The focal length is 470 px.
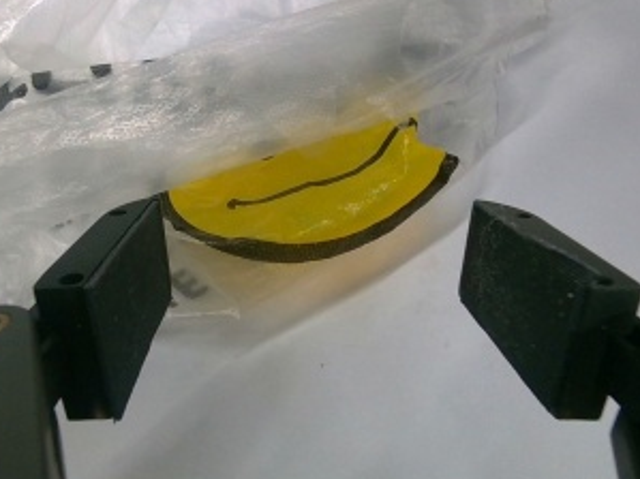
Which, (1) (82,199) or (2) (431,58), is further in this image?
(2) (431,58)

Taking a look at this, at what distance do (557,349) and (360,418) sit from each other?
0.230ft

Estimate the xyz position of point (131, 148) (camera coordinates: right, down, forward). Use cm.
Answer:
(-5.3, -2.5, 12.6)

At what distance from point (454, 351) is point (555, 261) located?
0.257ft

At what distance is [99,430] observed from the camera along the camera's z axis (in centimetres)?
12.3

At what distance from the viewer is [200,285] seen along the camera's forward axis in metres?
0.153

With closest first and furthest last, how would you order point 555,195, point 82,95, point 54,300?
point 54,300 < point 82,95 < point 555,195

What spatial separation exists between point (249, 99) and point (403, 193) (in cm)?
5.7

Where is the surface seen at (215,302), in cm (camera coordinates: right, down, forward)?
(-3.5, 2.1, 15.0)

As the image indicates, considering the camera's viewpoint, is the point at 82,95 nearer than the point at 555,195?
Yes

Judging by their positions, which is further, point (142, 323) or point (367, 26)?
point (367, 26)

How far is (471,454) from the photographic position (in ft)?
0.438

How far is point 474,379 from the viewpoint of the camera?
0.482 feet

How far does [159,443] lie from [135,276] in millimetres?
64

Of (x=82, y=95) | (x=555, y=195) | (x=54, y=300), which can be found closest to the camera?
(x=54, y=300)

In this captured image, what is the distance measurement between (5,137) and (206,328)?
7.8cm

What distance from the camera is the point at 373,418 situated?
5.34 inches

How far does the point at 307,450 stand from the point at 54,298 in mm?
86

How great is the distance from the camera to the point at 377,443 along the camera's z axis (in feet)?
0.432

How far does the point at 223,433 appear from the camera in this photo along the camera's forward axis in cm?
12.8

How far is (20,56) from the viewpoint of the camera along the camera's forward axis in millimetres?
133

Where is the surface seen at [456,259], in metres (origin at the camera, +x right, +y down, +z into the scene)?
(0.049, 0.007, 0.173)

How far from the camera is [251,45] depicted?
139mm
